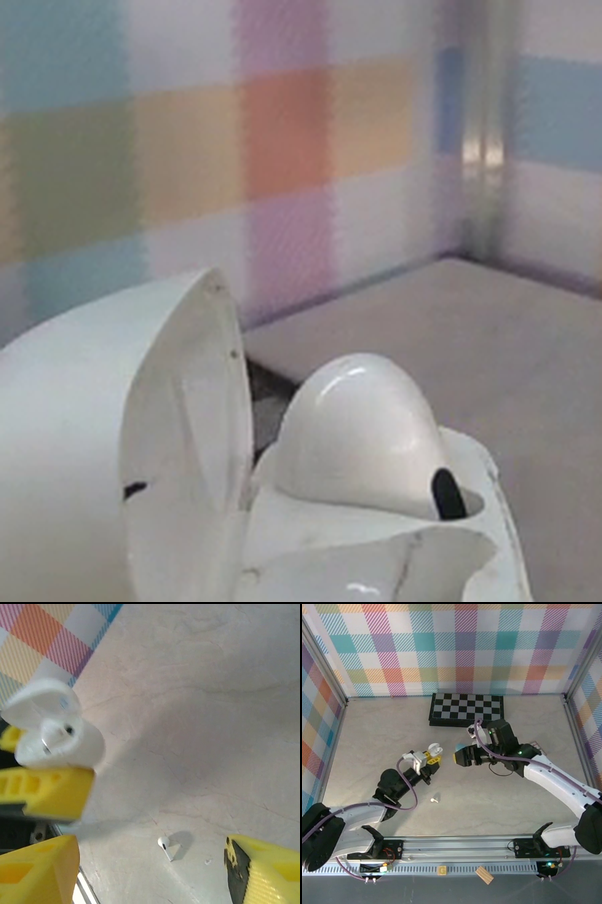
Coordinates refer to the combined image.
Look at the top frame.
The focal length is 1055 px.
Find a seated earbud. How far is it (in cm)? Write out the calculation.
Location: (346, 426)
Edge pixels: (285, 419), (444, 443)
Apparent size = √((444 - 285)² + (443 - 419)²) = 161 px
Actual size ≈ 1.2 cm
Depth = focal length · actual size / apparent size = 1055 · 1.2 / 161 = 7.9 cm
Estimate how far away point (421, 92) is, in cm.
86.6
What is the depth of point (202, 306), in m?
0.083
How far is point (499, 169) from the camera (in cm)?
91.2
